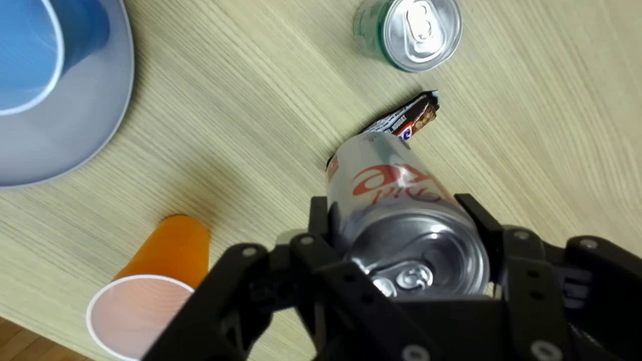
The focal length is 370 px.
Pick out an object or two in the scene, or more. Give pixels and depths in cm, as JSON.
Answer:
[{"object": "silver Diet Coke can", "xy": [396, 186], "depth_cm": 14.1}, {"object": "wrapped snack bar", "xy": [408, 119], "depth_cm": 35.4}]

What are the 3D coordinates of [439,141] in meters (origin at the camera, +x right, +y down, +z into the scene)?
(0.124, -0.042, 0.393)

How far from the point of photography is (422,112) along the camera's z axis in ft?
1.161

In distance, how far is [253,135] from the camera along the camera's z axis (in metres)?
0.363

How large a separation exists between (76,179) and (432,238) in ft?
1.190

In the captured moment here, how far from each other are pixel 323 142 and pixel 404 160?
0.217m

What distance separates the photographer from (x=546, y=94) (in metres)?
0.387

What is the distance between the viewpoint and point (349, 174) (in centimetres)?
16.6

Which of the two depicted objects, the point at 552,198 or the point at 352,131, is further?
the point at 552,198

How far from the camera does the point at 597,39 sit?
1.209 ft

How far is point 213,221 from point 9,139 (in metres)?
0.194

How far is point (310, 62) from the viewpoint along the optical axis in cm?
34.0

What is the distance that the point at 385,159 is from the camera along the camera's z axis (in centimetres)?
16.4

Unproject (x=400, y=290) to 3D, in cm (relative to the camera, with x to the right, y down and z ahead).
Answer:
(2.8, 4.0, 13.3)

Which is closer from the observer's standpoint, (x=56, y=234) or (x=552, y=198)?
(x=56, y=234)

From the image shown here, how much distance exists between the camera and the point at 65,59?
0.227 meters

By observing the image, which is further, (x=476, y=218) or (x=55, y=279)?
(x=55, y=279)

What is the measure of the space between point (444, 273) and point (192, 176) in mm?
301
